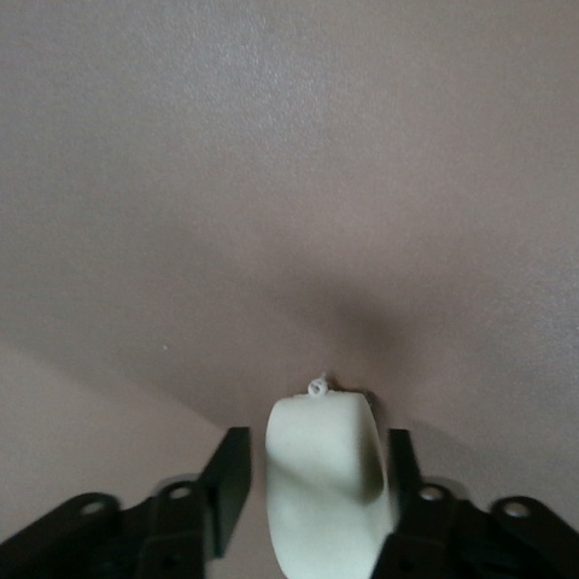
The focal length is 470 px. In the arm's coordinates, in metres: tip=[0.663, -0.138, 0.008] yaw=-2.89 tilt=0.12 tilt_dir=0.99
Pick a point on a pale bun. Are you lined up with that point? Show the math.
Pale bun: at (322, 481)
Spot straight below the gripper: (317, 471)
Gap right in the picture ≈ 0.005 m
Gap up in the picture ≈ 0.007 m (as if seen from straight overhead; perspective puts the point's pixel below the landing spot)
Picture right, in the arm's axes = (cos(yaw), sin(yaw)) = (cos(-2.89), sin(-2.89)) = (-0.969, -0.249)
Picture up, in the arm's axes = (-sin(yaw), cos(yaw)) = (0.249, -0.969)
Move = gap right × picture right + gap up × picture up = 0.005 × (-0.969, -0.249) + 0.007 × (0.249, -0.969) = (-0.003, -0.008) m
Target = tip + move = (0.663, -0.138) + (-0.003, -0.008) = (0.660, -0.146) m
Length of the move = √((-0.003)² + (-0.008)²) = 0.009 m
Lined up (within 0.02 m)? 0.009 < 0.02, so yes
